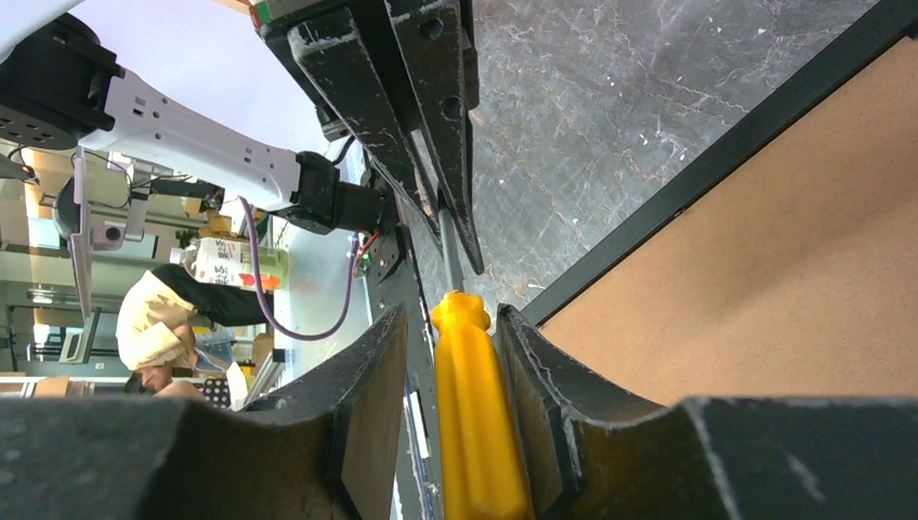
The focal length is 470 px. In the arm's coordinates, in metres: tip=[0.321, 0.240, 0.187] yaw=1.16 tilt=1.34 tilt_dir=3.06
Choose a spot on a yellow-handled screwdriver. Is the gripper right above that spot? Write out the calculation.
Yellow-handled screwdriver: pixel (486, 490)
Going straight down, the gripper lands at: (703, 345)
Gap right in the picture ≈ 0.040 m, after correcting for the viewing angle (in raw pixels, the point is left of the landing spot)
Gap up in the picture ≈ -0.045 m
Picture right, in the arm's axes = (cos(yaw), sin(yaw)) = (cos(1.16), sin(1.16)) = (0.399, 0.917)
Picture up, in the arm's axes = (-sin(yaw), cos(yaw)) = (-0.917, 0.399)
Move = gap right × picture right + gap up × picture up = 0.040 × (0.399, 0.917) + (-0.045) × (-0.917, 0.399) = (0.057, 0.019) m
Goal = tip + move = (0.321, 0.240) + (0.057, 0.019) = (0.378, 0.259) m
Length of the move = √(0.057² + 0.019²) = 0.060 m
Lined up (within 0.02 m)? 0.060 ≥ 0.02, so no
